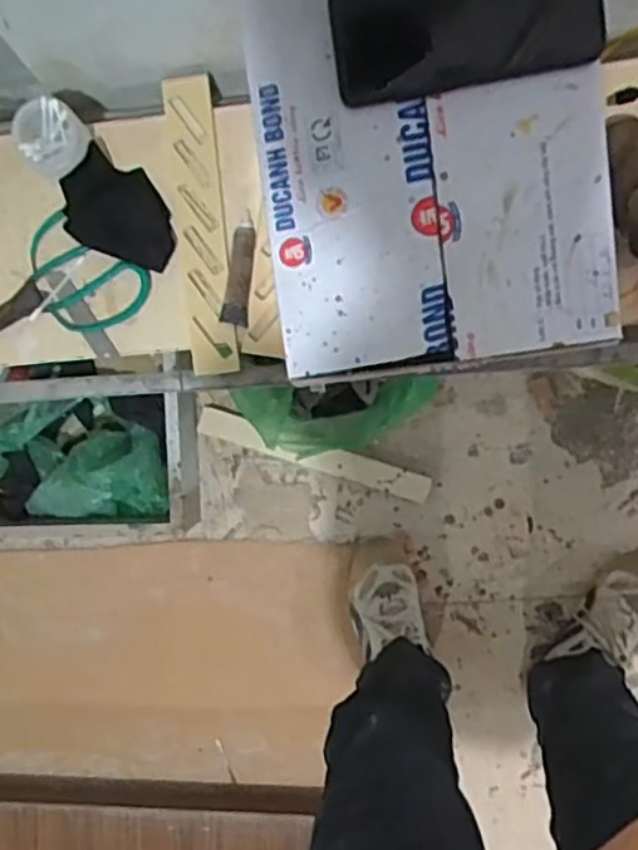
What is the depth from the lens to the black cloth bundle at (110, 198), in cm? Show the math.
Edges: (60, 179), (175, 248)
Actual span across the view ~ 11.7 cm
Span in pixels = sqrt((175 - 60)**2 + (248 - 179)**2) = 134 px
Focal length ~ 780 px
Distance from the camera = focal length * actual span / span in pixels = 780 * 11.7 / 134 = 68.1 cm
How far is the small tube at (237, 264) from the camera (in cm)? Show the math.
Edges: (245, 218), (234, 326)
Actual span across the view ~ 9.5 cm
Span in pixels = sqrt((245 - 234)**2 + (326 - 218)**2) = 109 px
Distance from the camera = focal length * actual span / span in pixels = 780 * 9.5 / 109 = 68.0 cm
